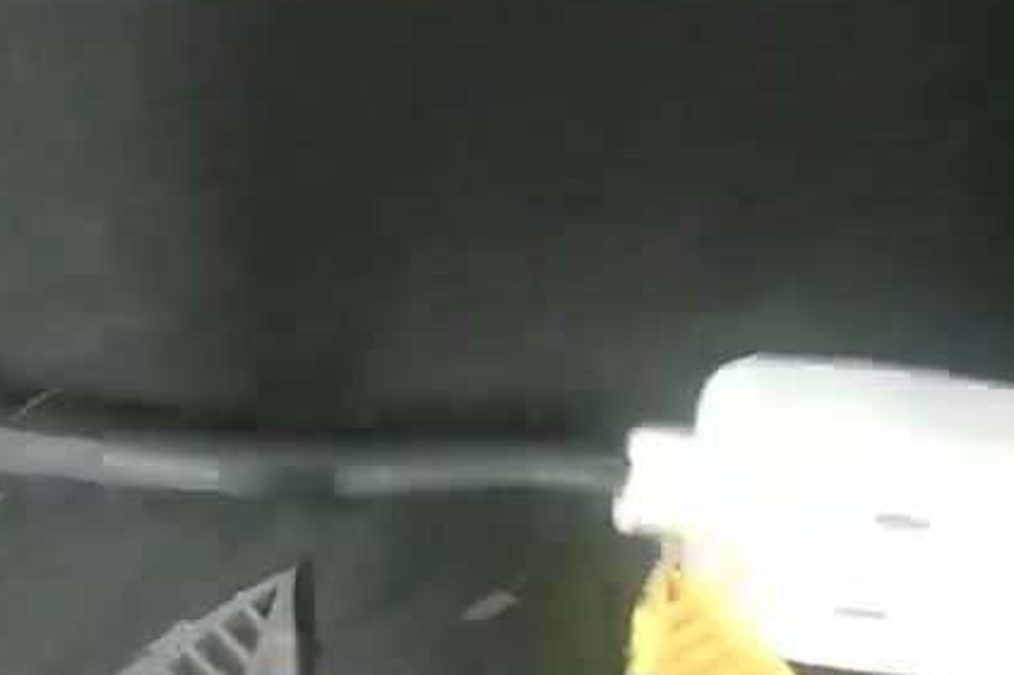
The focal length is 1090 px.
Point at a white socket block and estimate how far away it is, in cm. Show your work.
Position in the image: (916, 524)
Edges: (889, 674), (930, 372)
Size in the image = √((930 − 889)² + (674 − 372)²) = 305 px
Real size ≈ 3.6 cm
Distance = focal length × real size / size in the image = 1090 × 3.6 / 305 = 12.9 cm
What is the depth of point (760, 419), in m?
0.12
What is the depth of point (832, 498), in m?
0.12
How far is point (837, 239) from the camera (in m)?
0.12
